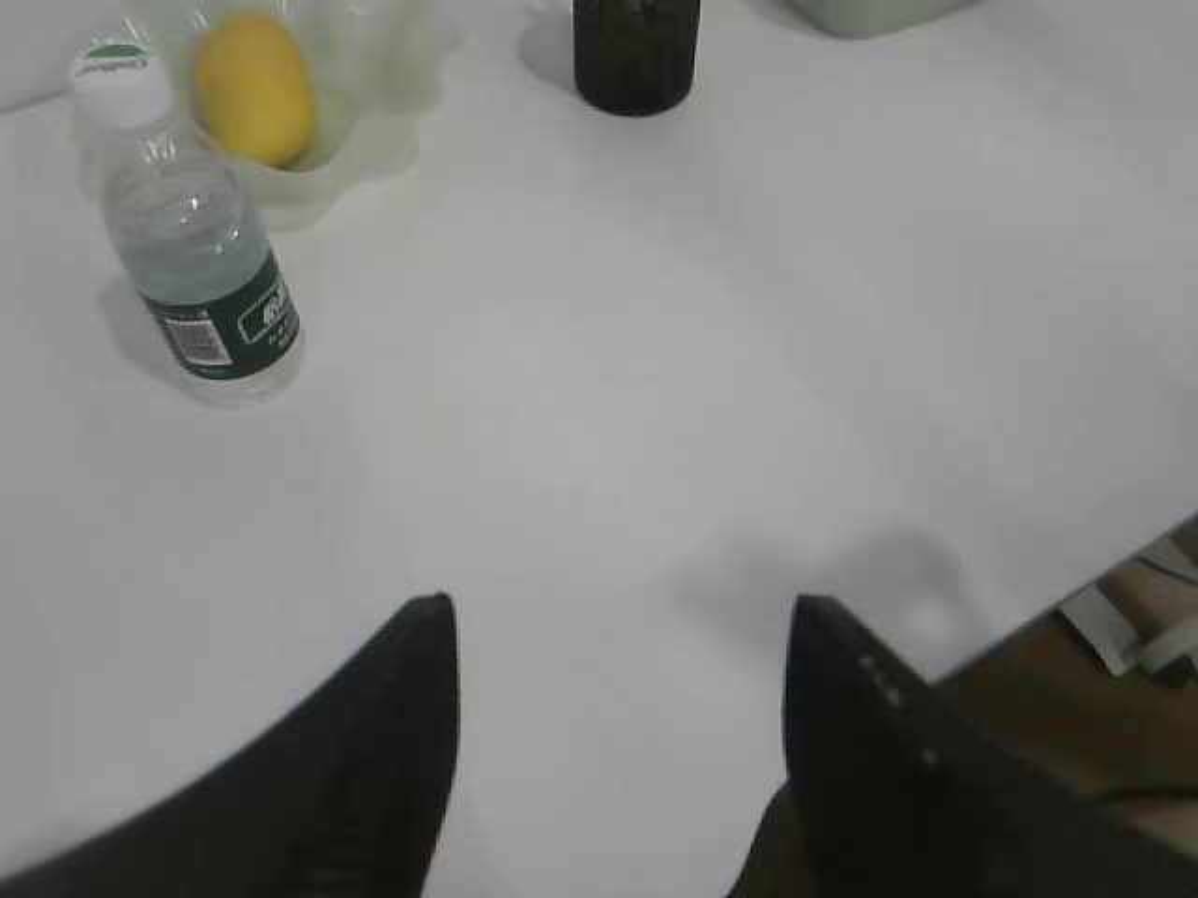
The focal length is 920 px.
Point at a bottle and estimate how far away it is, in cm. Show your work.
Position in the image: (180, 216)
Opposite edges: (95, 49), (268, 395)
Apparent span = sqrt((268 - 95)**2 + (395 - 49)**2) = 387 px
True span ~ 16.9 cm
Distance = focal length * true span / apparent span = 920 * 16.9 / 387 = 40.2 cm
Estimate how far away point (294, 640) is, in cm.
38.5
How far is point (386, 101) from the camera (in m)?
0.581
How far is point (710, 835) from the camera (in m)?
0.344
